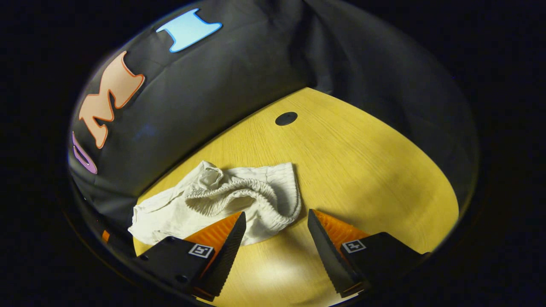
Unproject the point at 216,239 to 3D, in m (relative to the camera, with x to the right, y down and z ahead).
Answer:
(-0.045, 0.072, 0.080)

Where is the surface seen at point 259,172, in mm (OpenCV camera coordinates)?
(-22, 28, 215)

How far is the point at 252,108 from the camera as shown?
385 millimetres

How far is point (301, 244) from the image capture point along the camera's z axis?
123 millimetres

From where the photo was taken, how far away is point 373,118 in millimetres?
197

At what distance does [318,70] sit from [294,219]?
0.448 metres

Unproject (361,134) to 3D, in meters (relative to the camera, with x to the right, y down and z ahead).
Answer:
(0.145, -0.042, 0.191)

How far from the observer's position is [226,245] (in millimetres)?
74

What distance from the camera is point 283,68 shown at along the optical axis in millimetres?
309

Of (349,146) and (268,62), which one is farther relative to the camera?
(268,62)

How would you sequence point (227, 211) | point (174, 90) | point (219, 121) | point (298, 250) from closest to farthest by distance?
point (298, 250)
point (227, 211)
point (174, 90)
point (219, 121)

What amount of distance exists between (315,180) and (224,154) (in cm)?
22.7

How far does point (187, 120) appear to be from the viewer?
0.323m

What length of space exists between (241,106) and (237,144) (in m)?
0.141

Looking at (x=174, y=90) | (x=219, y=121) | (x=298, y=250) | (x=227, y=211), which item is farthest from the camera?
(x=219, y=121)

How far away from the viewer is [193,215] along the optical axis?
209 millimetres

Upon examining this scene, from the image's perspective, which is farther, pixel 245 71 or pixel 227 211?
pixel 245 71

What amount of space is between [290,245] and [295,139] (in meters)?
0.195

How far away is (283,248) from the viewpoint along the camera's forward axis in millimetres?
127

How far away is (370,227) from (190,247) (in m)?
0.167

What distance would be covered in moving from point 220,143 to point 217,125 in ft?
0.244

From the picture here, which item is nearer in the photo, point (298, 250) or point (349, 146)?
point (298, 250)

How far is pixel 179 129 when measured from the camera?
13.02 inches
